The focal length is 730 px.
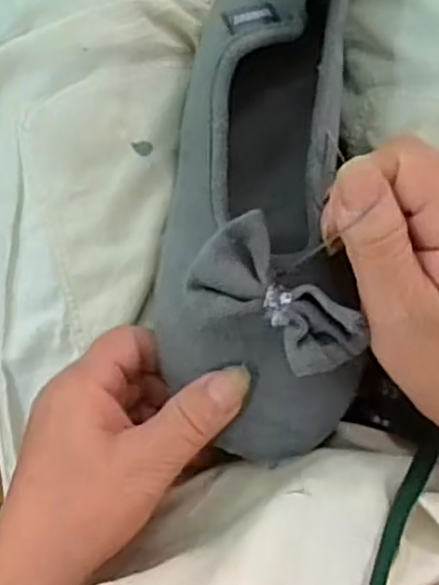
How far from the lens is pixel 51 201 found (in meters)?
0.363

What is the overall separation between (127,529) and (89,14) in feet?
0.770

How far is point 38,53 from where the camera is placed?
346mm

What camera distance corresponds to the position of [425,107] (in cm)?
35.5

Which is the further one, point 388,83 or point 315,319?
point 388,83

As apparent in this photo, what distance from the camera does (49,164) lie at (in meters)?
0.359

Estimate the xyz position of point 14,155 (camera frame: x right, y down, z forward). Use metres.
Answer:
(-0.104, -0.070, 0.365)

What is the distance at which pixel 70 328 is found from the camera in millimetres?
376

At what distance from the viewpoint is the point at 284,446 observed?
0.313 m

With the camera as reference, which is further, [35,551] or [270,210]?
[270,210]

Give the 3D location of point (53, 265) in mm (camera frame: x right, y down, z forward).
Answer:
(-85, -14, 370)

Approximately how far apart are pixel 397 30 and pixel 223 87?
0.310 feet

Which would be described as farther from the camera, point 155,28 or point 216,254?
point 155,28

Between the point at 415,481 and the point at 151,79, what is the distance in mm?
222

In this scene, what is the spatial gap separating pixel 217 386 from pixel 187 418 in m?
0.019

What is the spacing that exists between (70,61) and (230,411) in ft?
0.600

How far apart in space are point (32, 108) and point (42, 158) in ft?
0.081

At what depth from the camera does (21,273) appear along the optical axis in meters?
0.378

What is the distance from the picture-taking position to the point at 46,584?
0.279m

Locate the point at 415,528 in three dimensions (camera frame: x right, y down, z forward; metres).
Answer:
(0.078, 0.094, 0.294)

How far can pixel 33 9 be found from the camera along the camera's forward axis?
34.4cm
